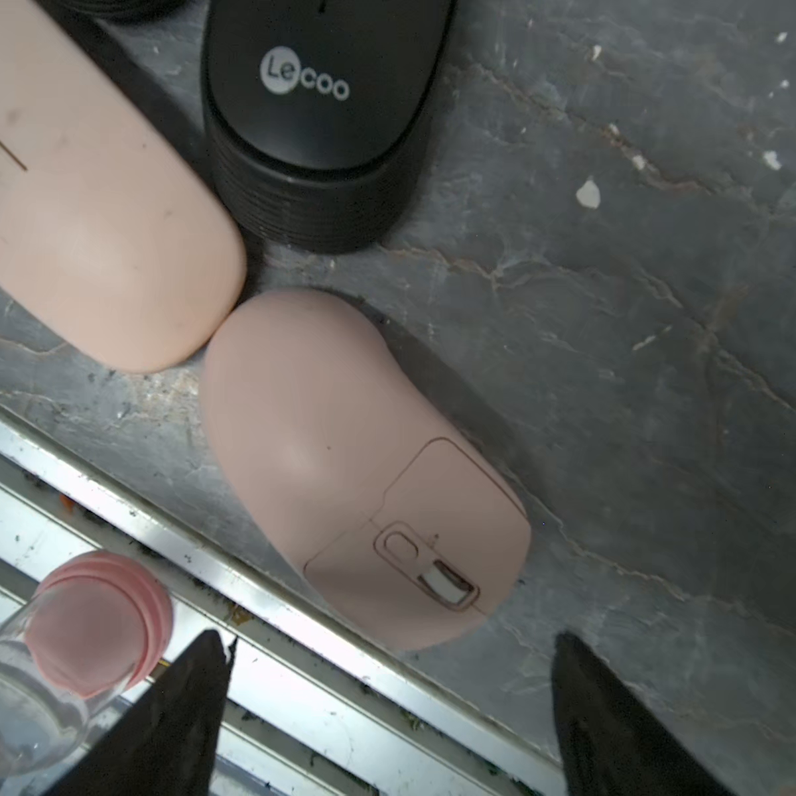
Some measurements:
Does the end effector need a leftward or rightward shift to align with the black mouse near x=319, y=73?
Left
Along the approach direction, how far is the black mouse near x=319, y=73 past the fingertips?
~6 cm
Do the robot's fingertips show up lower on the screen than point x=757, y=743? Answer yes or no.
No
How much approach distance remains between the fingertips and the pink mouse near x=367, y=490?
~3 cm
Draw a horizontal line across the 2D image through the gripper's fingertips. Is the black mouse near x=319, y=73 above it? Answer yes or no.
Yes
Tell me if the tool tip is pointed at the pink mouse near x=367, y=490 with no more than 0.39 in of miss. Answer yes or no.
No
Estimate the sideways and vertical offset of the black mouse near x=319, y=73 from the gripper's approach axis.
Left by 2 cm, up by 10 cm
